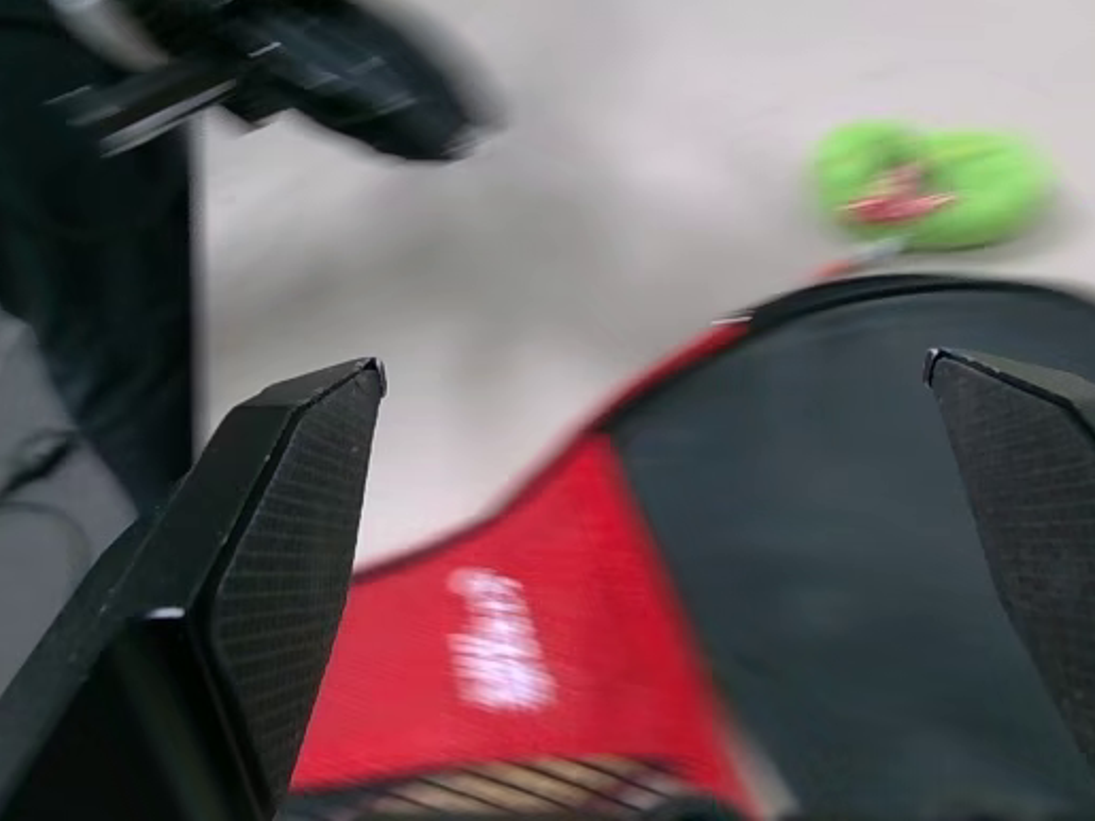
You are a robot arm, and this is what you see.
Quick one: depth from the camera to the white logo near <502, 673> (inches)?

7.7 in.

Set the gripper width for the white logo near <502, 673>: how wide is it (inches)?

0.8 in.

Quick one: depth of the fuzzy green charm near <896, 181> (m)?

0.282 m.

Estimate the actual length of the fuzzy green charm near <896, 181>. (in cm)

7.2 cm.

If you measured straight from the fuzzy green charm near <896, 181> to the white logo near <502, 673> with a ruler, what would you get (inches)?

7.9 in.

